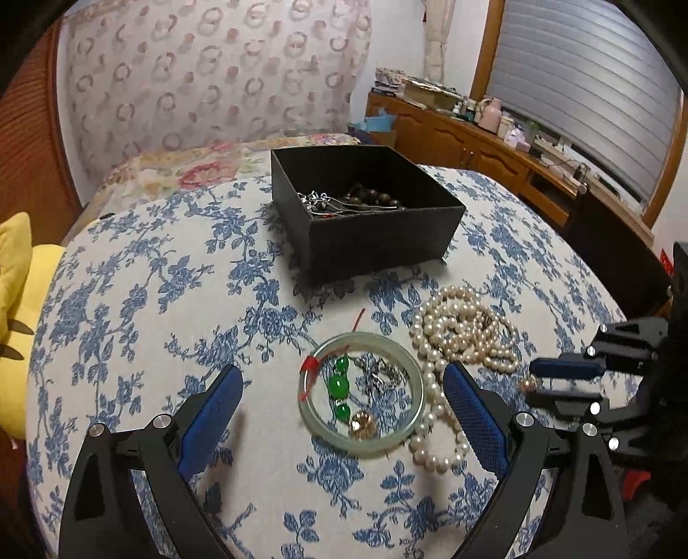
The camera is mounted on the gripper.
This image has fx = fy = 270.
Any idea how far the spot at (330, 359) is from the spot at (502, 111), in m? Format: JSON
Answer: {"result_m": 2.04}
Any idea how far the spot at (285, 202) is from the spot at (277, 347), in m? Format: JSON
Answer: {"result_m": 0.11}
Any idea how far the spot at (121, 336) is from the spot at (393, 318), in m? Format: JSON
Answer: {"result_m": 0.19}
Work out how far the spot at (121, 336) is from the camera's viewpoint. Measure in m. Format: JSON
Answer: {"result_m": 0.14}
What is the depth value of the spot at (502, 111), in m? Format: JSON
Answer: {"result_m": 1.27}
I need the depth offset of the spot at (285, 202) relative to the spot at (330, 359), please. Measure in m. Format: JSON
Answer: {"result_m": 0.04}
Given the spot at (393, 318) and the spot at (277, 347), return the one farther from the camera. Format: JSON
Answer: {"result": "spot at (393, 318)"}
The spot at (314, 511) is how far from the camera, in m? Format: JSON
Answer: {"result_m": 0.10}
